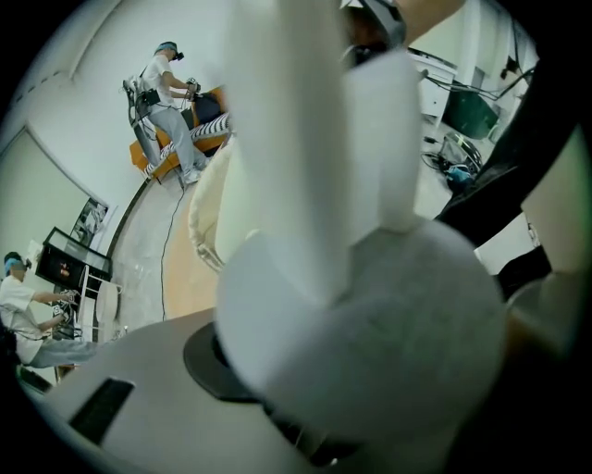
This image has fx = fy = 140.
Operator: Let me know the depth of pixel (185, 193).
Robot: 1.18 m
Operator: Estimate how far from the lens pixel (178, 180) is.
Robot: 1.39 m
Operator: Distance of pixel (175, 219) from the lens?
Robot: 1.01 m
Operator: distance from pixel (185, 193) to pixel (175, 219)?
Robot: 0.35 m
